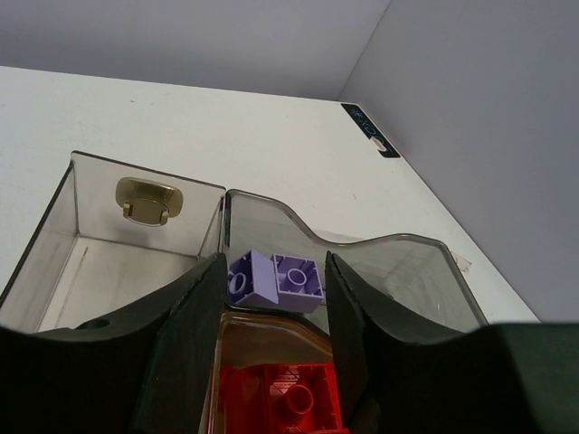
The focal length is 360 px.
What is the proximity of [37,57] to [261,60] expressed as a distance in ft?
0.774

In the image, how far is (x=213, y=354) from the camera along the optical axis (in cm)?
13.2

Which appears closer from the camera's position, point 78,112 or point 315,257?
point 315,257

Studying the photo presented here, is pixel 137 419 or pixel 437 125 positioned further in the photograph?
pixel 437 125

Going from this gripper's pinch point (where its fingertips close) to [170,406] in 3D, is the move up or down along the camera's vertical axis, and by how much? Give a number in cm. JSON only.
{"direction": "down", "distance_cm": 2.7}

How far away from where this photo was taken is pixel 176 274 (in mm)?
226

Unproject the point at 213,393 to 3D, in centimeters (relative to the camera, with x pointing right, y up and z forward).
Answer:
(-2.8, -6.3, 13.0)

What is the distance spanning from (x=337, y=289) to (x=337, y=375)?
0.086 ft

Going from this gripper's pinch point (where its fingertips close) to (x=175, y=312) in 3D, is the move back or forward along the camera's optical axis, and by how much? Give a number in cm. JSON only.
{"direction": "back", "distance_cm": 6.3}

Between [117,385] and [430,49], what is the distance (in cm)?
46.9

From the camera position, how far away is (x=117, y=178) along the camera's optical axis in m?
0.187

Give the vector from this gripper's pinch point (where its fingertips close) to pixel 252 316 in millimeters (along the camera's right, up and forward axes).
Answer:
(-10, -24, 4)

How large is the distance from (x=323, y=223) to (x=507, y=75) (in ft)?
0.793

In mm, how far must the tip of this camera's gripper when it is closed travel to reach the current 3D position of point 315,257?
102

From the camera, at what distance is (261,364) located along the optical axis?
0.167m

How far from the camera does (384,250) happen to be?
25.1 cm

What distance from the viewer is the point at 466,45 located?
38.1 cm

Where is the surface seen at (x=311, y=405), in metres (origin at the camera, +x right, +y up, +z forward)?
(0.010, -0.082, 0.157)

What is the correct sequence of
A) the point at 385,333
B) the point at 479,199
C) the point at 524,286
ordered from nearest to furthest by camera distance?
the point at 385,333
the point at 524,286
the point at 479,199

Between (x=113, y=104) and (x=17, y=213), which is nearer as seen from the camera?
(x=17, y=213)

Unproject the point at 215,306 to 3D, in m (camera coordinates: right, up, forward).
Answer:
(-0.028, -0.031, 0.132)

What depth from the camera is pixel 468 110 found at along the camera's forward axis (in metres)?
0.387

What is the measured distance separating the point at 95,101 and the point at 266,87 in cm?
23.3

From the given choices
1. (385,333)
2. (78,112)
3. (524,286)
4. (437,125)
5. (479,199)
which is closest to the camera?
(385,333)

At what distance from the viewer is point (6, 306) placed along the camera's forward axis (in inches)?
5.07

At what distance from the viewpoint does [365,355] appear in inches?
2.80

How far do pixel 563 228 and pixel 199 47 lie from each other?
1.355ft
